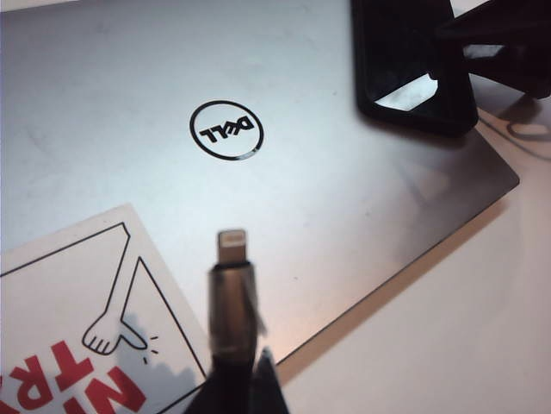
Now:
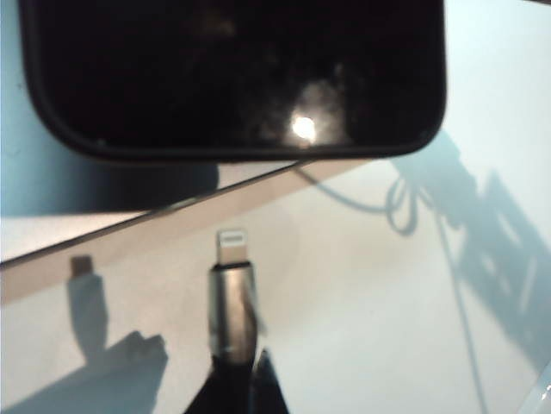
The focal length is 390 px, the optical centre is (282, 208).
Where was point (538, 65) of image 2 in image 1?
out of view
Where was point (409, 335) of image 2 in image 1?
out of view
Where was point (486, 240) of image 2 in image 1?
out of view
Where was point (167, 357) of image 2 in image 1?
out of view
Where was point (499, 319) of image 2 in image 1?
out of view
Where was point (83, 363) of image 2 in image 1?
out of view
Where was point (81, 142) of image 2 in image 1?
moved
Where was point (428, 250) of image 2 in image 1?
out of view
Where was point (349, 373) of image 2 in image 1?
out of view
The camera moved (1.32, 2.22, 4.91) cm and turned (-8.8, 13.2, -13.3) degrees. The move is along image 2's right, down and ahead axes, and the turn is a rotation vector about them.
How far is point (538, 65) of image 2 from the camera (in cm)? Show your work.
Same point in image 1: out of view, so can't triangulate
Estimated depth ≈ 41.0 cm
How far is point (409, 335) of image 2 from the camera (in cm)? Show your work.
Same point in image 1: out of view, so can't triangulate
Estimated depth ≈ 21.4 cm
